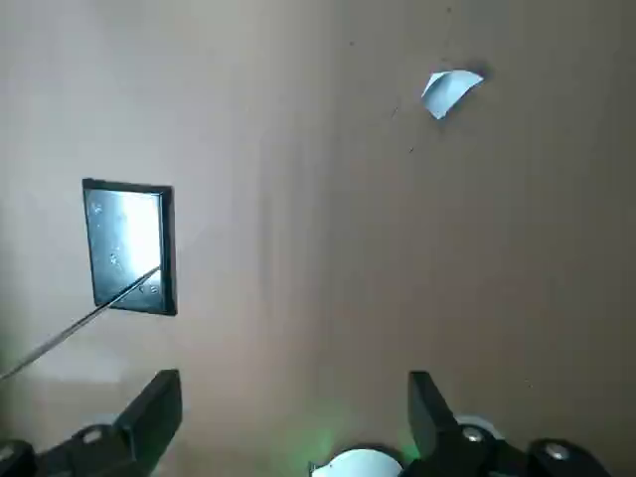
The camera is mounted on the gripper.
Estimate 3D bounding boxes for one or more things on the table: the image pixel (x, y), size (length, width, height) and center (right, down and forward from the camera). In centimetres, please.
crumpled white paper piece: [443, 89]; [6.6, 4.5, 1.7]; [16.2, -18.9, 48.1] cm

